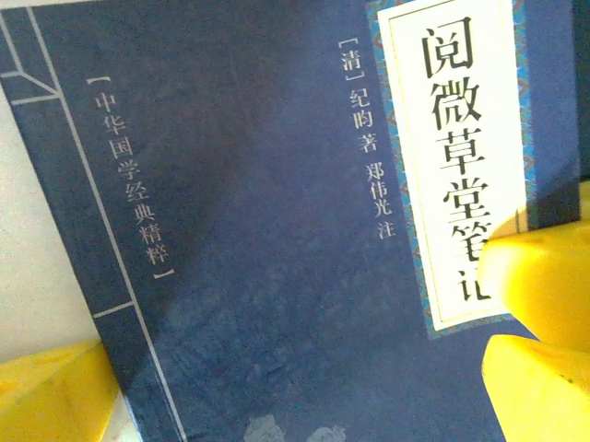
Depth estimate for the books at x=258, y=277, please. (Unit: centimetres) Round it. From the lens, the books at x=258, y=277 is about 9 centimeters away.
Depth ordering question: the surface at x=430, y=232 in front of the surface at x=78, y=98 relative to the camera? Nope
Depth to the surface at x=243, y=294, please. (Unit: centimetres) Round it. The surface at x=243, y=294 has a depth from the camera of 9 centimeters.
